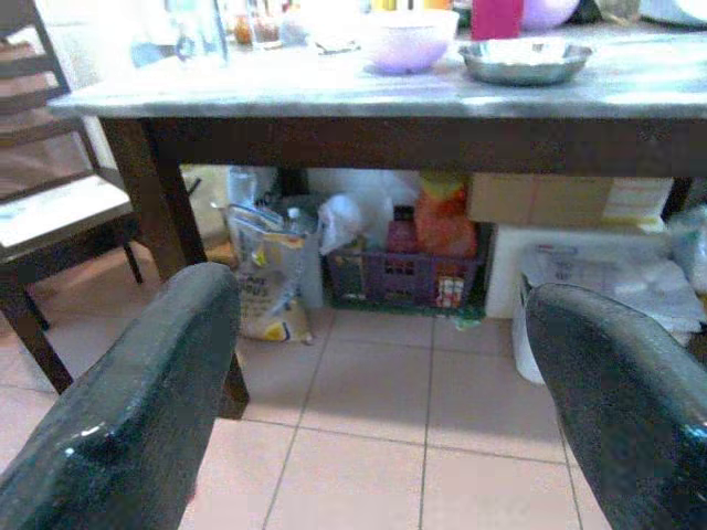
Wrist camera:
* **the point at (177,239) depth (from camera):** 0.696 meters.
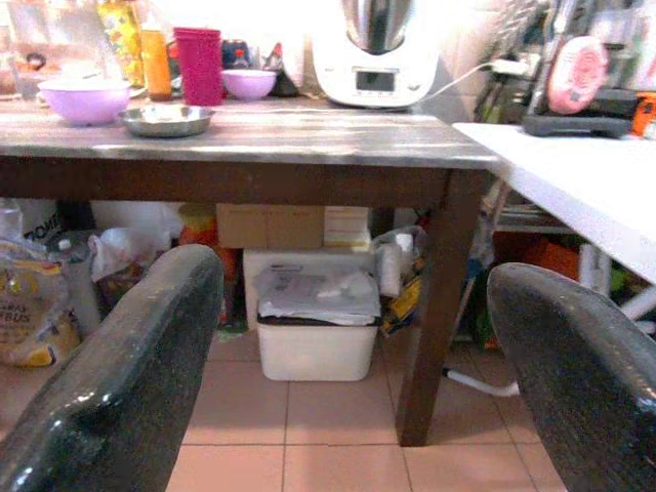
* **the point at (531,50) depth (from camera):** 0.988 meters.
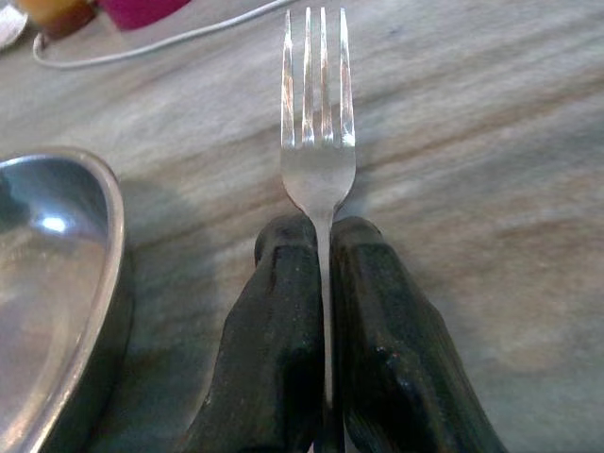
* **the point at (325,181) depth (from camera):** 0.124 meters.
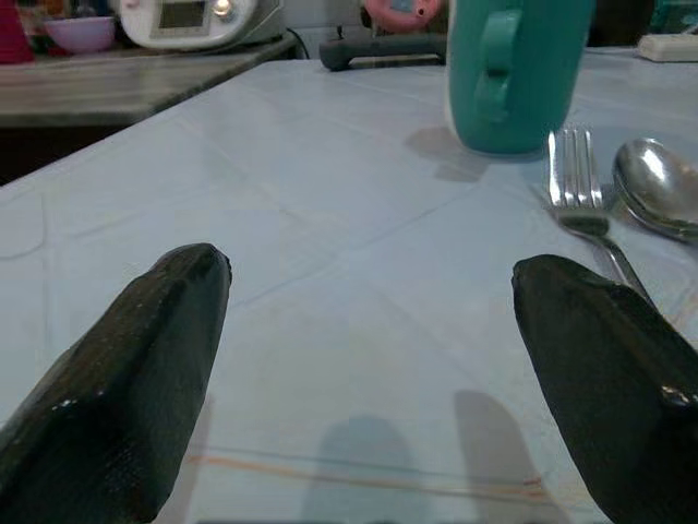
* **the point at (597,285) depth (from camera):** 0.076 meters.
